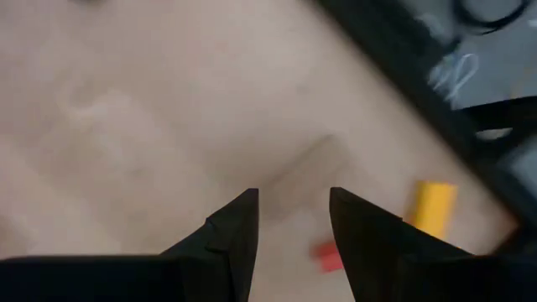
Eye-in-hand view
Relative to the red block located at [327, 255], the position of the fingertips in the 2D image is higher.
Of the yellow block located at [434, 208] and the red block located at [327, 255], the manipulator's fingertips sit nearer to the red block.
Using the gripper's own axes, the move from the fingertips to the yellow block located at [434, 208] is 12.1 centimeters to the right, 6.2 centimeters down and 9.1 centimeters forward.
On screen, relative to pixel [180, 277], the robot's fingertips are higher.
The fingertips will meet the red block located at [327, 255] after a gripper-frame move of 3.7 centimeters to the right, 10.1 centimeters down and 8.2 centimeters forward.
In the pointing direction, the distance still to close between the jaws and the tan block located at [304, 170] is 10.5 centimeters.
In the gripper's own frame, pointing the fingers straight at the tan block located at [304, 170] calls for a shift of 1.8 centimeters to the right and 3.6 centimeters down.
